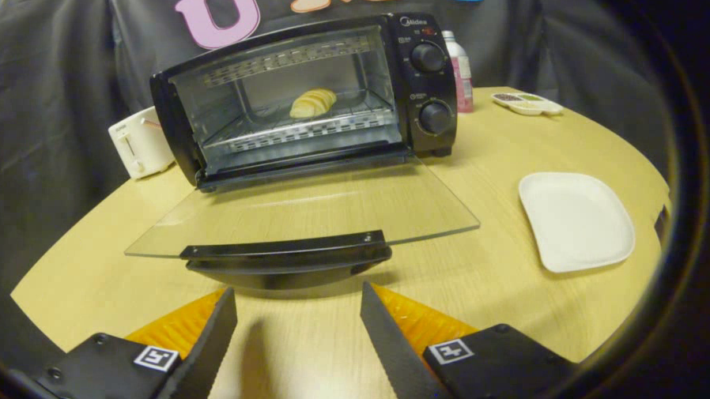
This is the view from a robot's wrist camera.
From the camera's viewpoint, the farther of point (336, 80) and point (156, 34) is point (156, 34).
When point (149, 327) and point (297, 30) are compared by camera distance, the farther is point (297, 30).
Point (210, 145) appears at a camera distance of 288 millimetres.
